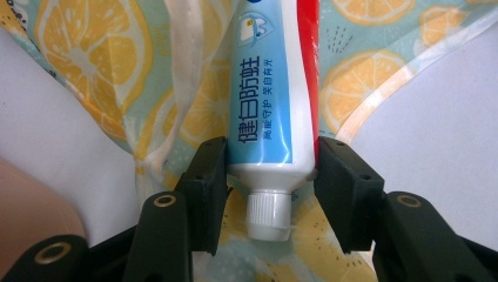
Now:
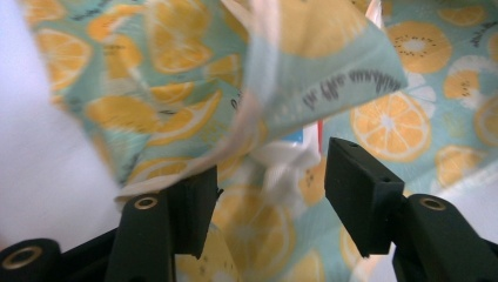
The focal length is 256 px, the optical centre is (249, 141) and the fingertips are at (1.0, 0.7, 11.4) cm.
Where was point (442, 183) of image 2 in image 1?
[425, 43]
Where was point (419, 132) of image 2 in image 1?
out of view
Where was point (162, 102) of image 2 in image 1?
out of view
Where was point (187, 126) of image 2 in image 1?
out of view
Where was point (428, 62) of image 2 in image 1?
out of view
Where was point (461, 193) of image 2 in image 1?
[443, 51]
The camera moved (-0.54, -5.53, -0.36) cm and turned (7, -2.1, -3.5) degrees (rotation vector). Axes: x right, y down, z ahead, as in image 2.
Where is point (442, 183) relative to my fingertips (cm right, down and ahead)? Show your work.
In image 1: (425, 43)
Lens distortion: small
Corrected for the turn = (425, 43) rotated by (-7, 2.1, 3.5) degrees = (437, 86)
Shift in y = 86 − 183 = -97 px
Pixels from centre = 86 − 141 = -55 px
Depth = (focal length × move down − pixels from centre × move ahead) ÷ shift = (256 × (-5.53) − (-55) × (-0.36)) ÷ (-97) = (-1415.68 − 19.8) ÷ (-97) = -1435.48 ÷ (-97) = 14.8 cm
Right of the camera ≈ 11.3 cm
Down from the camera ≈ 2.5 cm
From the fingertips = (right, down, depth) − fingertips = (11.3, 2.5, 14.8) − (1.0, 0.7, 11.4) = (10.3, 1.8, 3.4) cm
Between the fingers? no
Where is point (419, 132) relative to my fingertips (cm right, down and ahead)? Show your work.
In image 1: out of view, so can't triangulate
Estimated depth ≈ 15.6 cm
Right of the camera = (x − centre x) × depth ÷ focal length = (419 − 249) × 15.6 ÷ 256 = 10.4 cm
Down from the camera = (y − centre y) × depth ÷ focal length = (132 − 141) × 15.6 ÷ 256 = -0.5 cm
From the fingertips = (right, down, depth) − fingertips = (10.4, -0.5, 15.6) − (1.0, 0.7, 11.4) = (9.4, -1.2, 4.2) cm
Between the fingers? no
